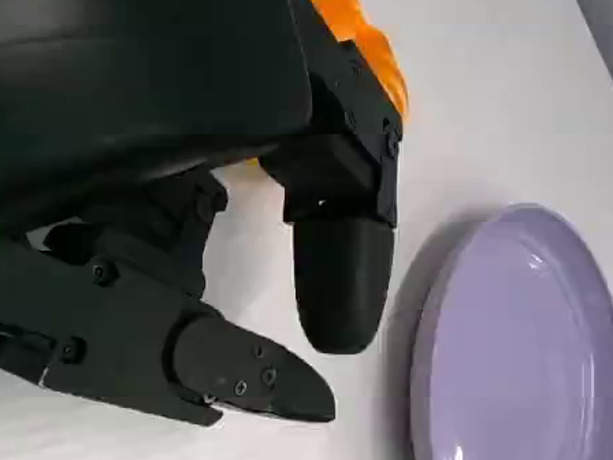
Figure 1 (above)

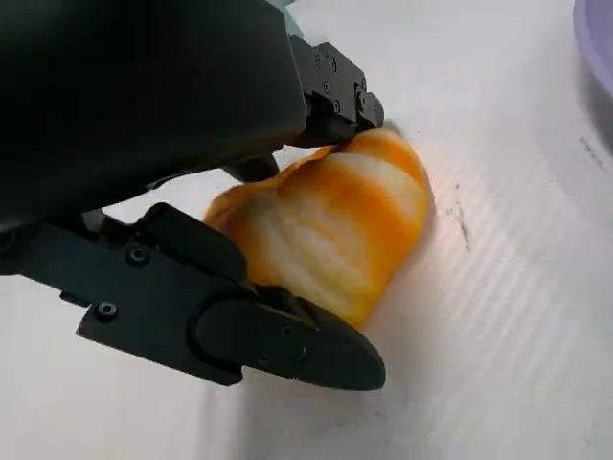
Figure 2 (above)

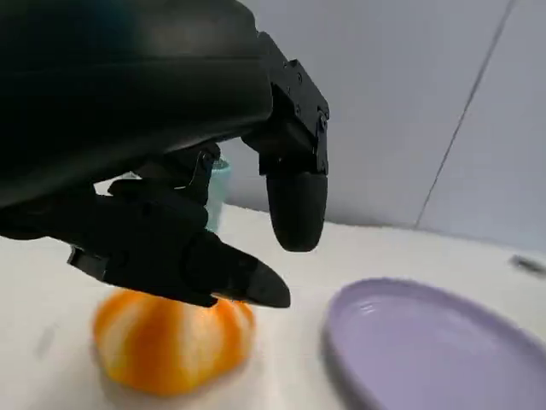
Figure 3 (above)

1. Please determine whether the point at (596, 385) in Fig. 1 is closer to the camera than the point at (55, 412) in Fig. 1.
Nope.
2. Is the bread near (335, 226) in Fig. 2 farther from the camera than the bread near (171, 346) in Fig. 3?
Nope.
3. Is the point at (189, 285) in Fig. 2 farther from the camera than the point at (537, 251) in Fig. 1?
Nope.
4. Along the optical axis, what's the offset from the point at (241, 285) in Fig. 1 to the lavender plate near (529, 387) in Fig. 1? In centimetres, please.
10.1 cm.
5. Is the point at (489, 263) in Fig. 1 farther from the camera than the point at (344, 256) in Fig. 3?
Nope.
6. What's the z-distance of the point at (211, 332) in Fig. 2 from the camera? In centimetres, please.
8.4 cm.
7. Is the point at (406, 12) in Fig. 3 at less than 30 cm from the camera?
Nope.
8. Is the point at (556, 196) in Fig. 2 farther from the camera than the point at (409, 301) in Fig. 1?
Nope.
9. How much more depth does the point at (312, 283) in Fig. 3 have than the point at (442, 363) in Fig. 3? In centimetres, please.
7.9 cm.
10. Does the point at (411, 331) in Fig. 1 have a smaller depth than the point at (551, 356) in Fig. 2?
Nope.
